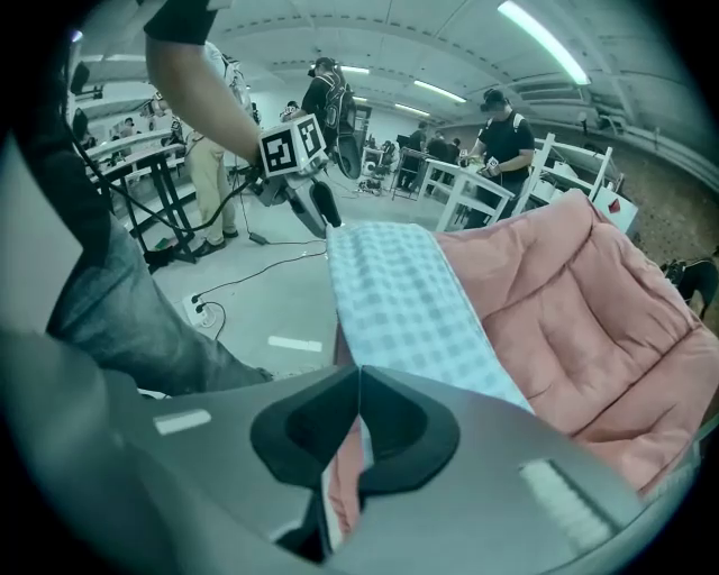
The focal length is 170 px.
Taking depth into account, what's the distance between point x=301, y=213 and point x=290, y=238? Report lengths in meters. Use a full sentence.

In the real scene, point x=301, y=213 and point x=290, y=238 are separated by 1.134 metres, point to point.

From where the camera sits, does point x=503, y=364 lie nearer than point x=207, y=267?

Yes

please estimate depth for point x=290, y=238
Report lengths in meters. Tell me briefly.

The camera depth at point x=290, y=238 is 1.273 metres.

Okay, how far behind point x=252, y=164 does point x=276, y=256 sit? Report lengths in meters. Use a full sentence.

The camera's distance to point x=276, y=256 is greater than its distance to point x=252, y=164 by 0.876 metres.

